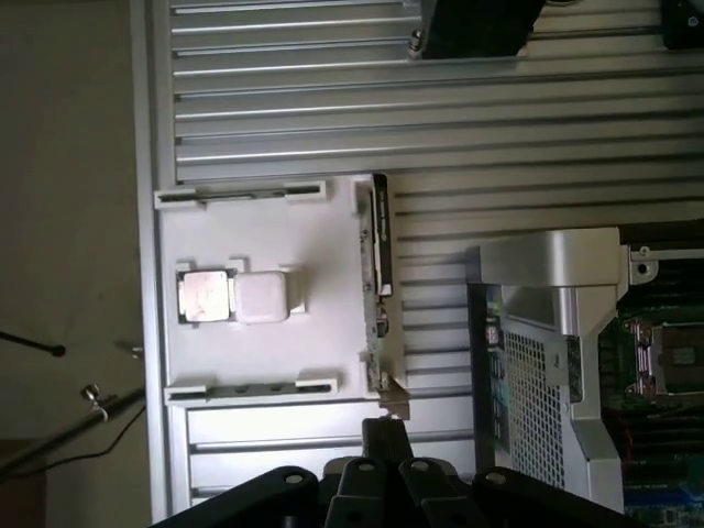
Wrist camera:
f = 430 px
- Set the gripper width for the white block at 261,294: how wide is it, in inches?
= 1.1
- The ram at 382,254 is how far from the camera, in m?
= 0.311
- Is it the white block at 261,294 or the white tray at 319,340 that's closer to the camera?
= white block
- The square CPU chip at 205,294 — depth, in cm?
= 37.0
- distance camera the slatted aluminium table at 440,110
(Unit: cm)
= 39.3
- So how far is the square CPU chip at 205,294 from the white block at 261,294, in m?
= 0.151
